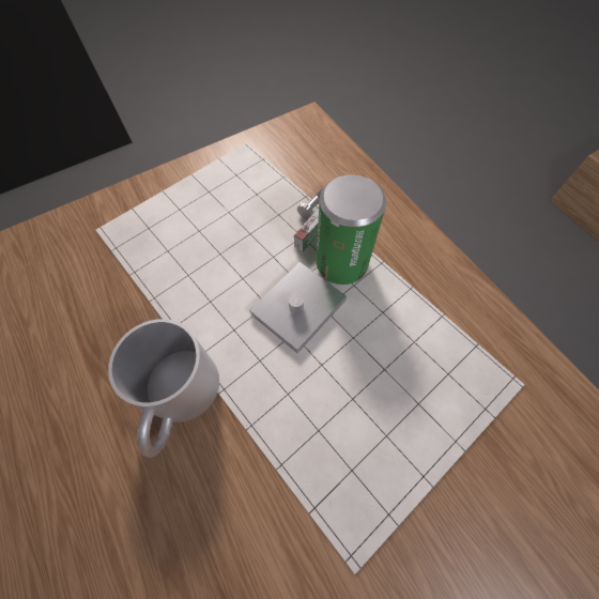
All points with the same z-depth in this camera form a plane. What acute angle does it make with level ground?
27°

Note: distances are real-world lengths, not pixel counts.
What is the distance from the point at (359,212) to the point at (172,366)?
26 centimeters

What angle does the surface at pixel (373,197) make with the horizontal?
0°

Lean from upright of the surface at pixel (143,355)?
0°

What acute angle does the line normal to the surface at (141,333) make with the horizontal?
1°

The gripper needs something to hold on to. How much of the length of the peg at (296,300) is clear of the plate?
2 centimeters

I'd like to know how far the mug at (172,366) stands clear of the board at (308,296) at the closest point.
7 centimeters

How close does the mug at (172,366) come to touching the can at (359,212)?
17 centimeters

